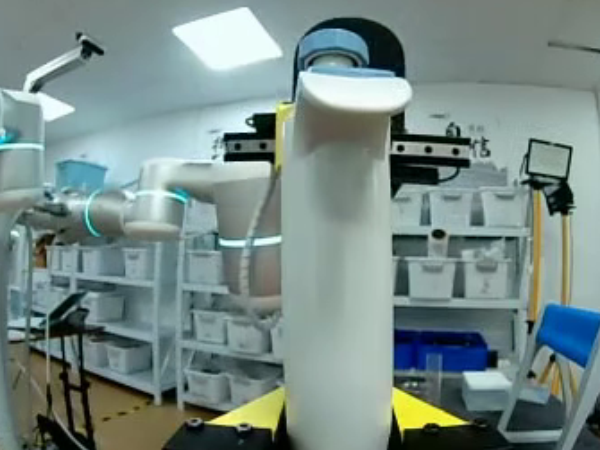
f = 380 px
In this picture, how far from the camera is the spot at pixel (138, 97) (metres)?
3.35 metres
how far away is the spot at pixel (201, 101) from the camera in this shot
In metres, please.
3.46 metres
which of the spot at pixel (176, 69) and the spot at pixel (140, 223) does the camera see from farther away
the spot at pixel (176, 69)
Can you measure the spot at pixel (176, 69) to the spot at pixel (122, 147) (metres)?
1.44 metres
the spot at pixel (122, 147) further from lens than the spot at pixel (575, 183)
Reply YES or NO.
YES
How far away from the viewer does the spot at pixel (393, 25) sit (metres)?
2.15 metres
Based on this photo, what's the distance between the spot at pixel (140, 223) and the spot at pixel (138, 97) (metres)?
3.10 metres
